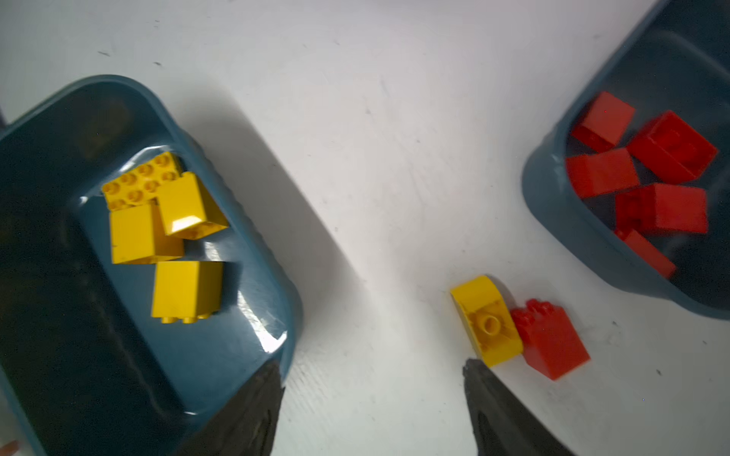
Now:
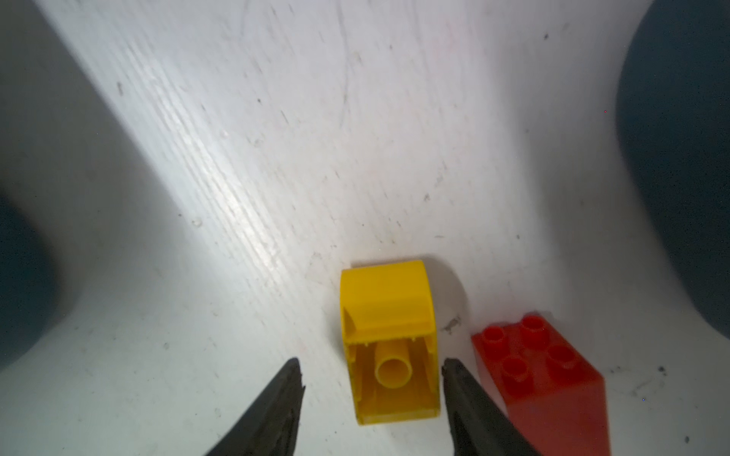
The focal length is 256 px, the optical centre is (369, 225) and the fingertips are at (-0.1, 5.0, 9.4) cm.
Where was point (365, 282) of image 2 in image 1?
[464, 288]
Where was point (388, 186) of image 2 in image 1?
[446, 250]
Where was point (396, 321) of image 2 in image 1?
[484, 299]
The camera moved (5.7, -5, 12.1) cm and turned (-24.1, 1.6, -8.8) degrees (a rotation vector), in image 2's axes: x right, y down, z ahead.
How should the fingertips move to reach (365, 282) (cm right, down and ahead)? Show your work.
Same point in image 1: (464, 288)
Lens distortion: small
With the camera's turn undone = (464, 288) rotated by (24.1, -1.6, 8.8) degrees = (452, 192)
Disparity in y = 192 − 282 = -90 px
Pixels from centre = 192 − 225 = -33 px
Depth = (focal length × move down − pixels from centre × move ahead) / disparity = (256 × (-5) − (-33) × 12.1) / (-90) = (-1280 − (-399.3)) / (-90) = -880.7 / (-90) = 9.8 cm
Right of the camera ≈ -0.1 cm
Down from the camera ≈ 2.0 cm
From the fingertips = (right, down, depth) − fingertips = (-0.1, 2.0, 9.8) − (-0.1, 5.0, 9.4) = (0.0, -3.0, 0.4) cm
Between the fingers? no
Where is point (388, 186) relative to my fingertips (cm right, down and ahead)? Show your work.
Same point in image 1: (446, 250)
Lens distortion: small
With the camera's turn undone = (446, 250) rotated by (24.1, -1.6, 8.8) degrees = (445, 152)
Disparity in x = 445 − 388 = 57 px
Pixels from centre = 445 − 369 = 76 px
Depth = (focal length × move right − pixels from centre × move ahead) / disparity = (256 × 5.7 − 76 × 12.1) / 57 = (1459.2 − 919.6) / 57 = 539.6 / 57 = 9.5 cm
Right of the camera = (x − centre x) × depth / focal length = (388 − 369) × 9.5 / 256 = 0.7 cm
Down from the camera = (y − centre y) × depth / focal length = (186 − 225) × 9.5 / 256 = -1.4 cm
From the fingertips = (right, down, depth) − fingertips = (0.7, -1.4, 9.5) − (-0.1, 5.0, 9.4) = (0.8, -6.4, 0.1) cm
Between the fingers? no
